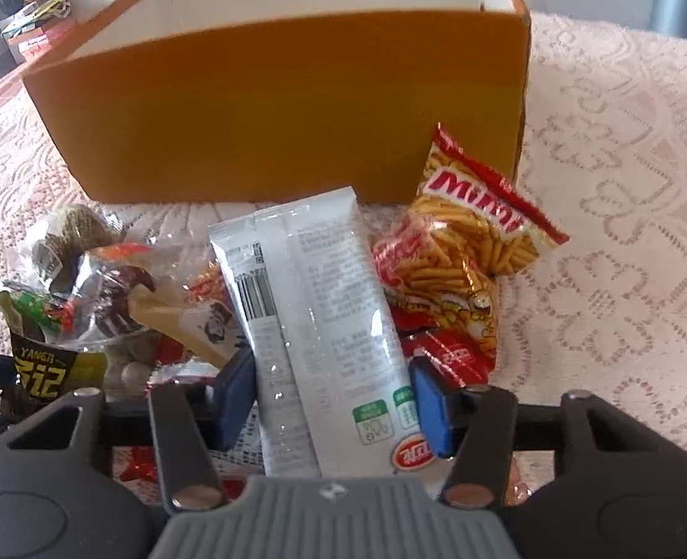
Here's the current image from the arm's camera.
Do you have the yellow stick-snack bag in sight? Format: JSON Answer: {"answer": true}
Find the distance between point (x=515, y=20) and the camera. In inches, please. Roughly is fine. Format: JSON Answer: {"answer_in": 6}
